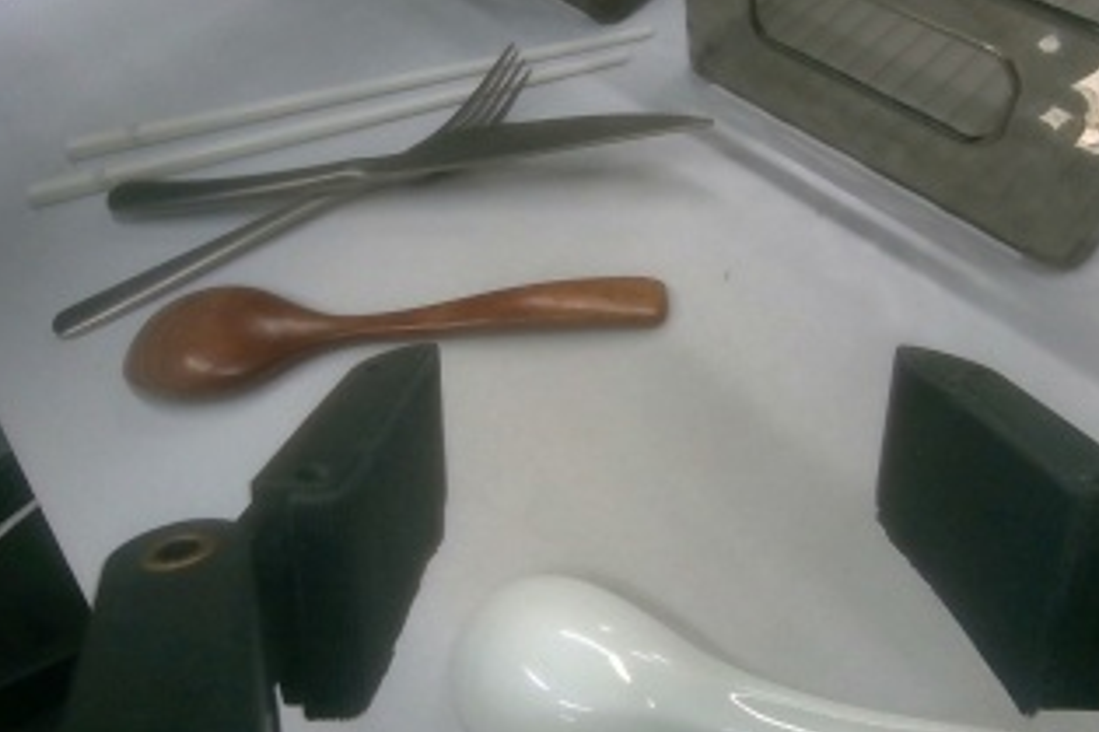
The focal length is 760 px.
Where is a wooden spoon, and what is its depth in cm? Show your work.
Position in the image: (232, 334)
Edges: (127, 355), (618, 276)
Size in pixels = sqrt((618 - 127)^2 + (355 - 276)^2) = 497 px
True size ≈ 16.0 cm
Distance from the camera = focal length * true size / size in pixels = 760 * 16.0 / 497 = 24.5 cm
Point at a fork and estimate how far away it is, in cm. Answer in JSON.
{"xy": [92, 313], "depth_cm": 26.9}
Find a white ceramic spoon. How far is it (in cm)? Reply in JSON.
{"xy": [586, 688], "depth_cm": 17.5}
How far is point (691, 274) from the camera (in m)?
0.24
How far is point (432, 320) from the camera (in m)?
0.24
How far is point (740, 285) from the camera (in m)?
0.23
